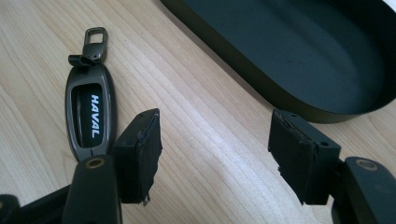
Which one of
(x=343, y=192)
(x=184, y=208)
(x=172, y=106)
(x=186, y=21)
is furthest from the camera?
(x=186, y=21)

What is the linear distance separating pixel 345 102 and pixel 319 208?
10.4 centimetres

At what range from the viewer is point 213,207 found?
0.16m

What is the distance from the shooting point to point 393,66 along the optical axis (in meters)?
0.20

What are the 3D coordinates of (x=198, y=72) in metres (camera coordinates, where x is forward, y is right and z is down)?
(0.200, 0.001, -0.040)

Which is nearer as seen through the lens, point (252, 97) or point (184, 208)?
point (184, 208)

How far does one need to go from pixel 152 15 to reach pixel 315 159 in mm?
215

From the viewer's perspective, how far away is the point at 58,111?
7.10 inches

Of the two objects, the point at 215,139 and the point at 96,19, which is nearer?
the point at 215,139

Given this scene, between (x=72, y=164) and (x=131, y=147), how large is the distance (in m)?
0.13

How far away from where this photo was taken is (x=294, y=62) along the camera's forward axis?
0.21 meters

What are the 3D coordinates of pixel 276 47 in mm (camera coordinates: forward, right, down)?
(214, 84, -68)

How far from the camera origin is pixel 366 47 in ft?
0.72

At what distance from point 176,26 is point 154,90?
0.08m

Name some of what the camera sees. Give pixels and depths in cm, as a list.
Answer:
- key fob (90, 112): 16.7 cm

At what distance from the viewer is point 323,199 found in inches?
2.85

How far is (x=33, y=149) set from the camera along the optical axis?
0.552ft

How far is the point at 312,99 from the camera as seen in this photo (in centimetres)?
19.6
